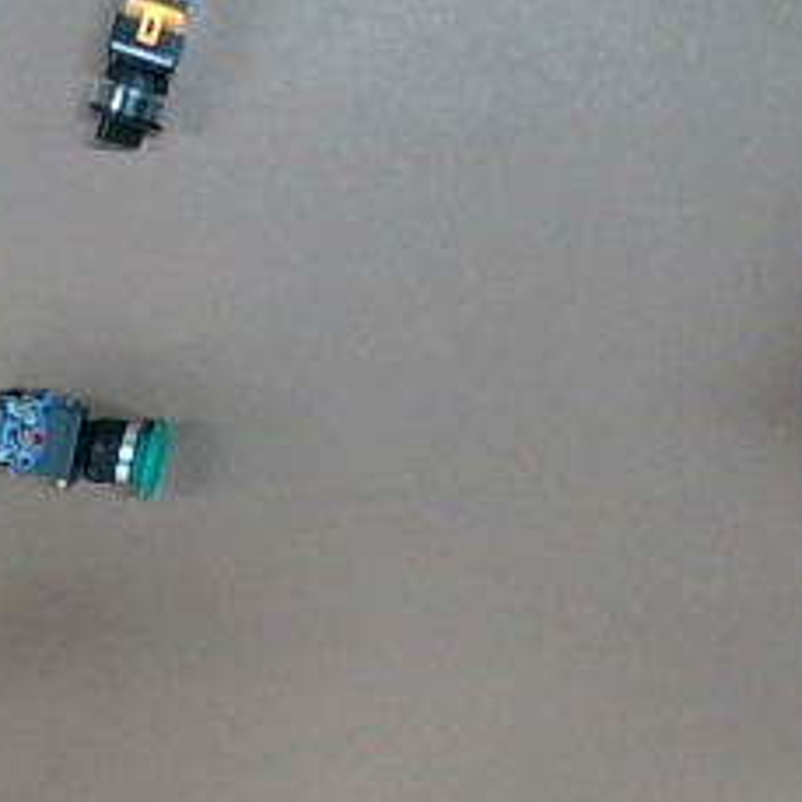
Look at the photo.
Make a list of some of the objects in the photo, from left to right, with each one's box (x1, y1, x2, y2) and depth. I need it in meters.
black plastic part: [77, 417, 130, 483]; 0.618 m
black plastic part: [91, 60, 168, 151]; 0.581 m

